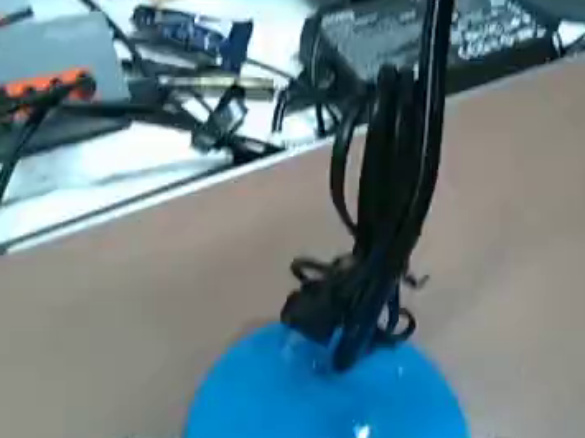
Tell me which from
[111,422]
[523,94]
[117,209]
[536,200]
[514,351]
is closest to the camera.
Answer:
[111,422]

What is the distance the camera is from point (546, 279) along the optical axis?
0.380m

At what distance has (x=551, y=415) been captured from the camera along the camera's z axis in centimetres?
32.8

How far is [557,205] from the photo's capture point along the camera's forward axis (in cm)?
41.6

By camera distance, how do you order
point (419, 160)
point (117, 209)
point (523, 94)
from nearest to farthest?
point (419, 160), point (117, 209), point (523, 94)

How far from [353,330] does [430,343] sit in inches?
3.64

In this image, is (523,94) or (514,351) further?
(523,94)

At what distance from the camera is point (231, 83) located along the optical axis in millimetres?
435

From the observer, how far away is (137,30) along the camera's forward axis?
17.95 inches

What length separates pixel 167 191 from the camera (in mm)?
395

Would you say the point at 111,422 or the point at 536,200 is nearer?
the point at 111,422

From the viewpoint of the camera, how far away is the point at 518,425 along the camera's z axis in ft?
1.057

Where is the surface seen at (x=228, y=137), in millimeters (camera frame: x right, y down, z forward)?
(-39, -50, 405)

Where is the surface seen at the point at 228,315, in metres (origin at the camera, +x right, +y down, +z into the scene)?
(-0.034, 0.051, 0.341)

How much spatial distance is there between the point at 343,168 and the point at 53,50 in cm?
23.7

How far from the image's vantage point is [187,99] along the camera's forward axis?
17.06 inches

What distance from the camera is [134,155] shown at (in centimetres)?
40.7

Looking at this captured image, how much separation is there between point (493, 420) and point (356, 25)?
283 millimetres

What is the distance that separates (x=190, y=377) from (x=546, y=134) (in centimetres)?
30.7

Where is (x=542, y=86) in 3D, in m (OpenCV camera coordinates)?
(0.195, -0.103, 0.485)

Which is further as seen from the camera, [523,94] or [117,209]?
[523,94]

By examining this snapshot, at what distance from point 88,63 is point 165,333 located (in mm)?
164

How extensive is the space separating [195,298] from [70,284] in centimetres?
6.4
